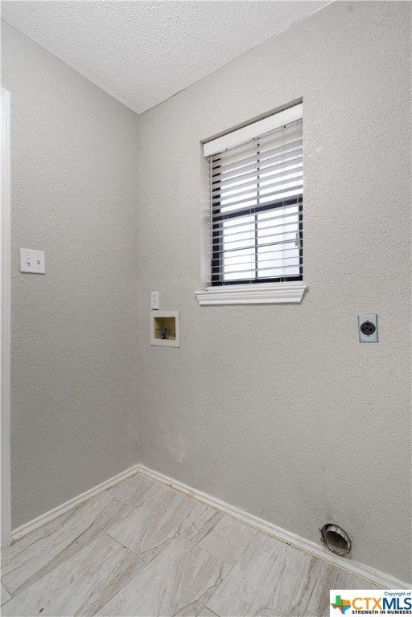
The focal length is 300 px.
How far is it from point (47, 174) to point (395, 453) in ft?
6.76

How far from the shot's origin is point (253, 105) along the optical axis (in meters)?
1.54

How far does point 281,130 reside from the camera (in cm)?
154

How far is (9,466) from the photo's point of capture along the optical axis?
1.42 metres

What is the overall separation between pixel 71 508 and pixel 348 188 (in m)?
2.13

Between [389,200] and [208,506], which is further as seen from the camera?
[208,506]

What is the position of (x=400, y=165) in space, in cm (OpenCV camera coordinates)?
(75, -55, 117)

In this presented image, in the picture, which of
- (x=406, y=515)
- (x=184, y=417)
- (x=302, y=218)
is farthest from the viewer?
(x=184, y=417)

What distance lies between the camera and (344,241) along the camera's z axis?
4.25 ft

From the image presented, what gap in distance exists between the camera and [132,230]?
2.03 m

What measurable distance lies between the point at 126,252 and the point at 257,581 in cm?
181

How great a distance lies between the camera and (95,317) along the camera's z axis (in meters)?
1.82

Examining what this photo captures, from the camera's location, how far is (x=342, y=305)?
4.27 feet

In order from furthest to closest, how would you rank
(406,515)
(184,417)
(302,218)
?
(184,417)
(302,218)
(406,515)

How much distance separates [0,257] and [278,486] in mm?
1709

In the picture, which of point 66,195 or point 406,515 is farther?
point 66,195

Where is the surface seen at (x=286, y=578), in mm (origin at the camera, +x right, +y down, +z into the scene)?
(323, 1094, 1222)

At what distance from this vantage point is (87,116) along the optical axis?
177 cm

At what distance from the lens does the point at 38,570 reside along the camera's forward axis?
126 cm

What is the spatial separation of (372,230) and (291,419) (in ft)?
3.00

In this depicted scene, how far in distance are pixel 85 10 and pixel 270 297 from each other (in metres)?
1.58

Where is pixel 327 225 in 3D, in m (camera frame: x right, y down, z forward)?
(0.54, -0.37, 1.34)

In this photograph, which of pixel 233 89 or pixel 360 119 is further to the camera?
pixel 233 89
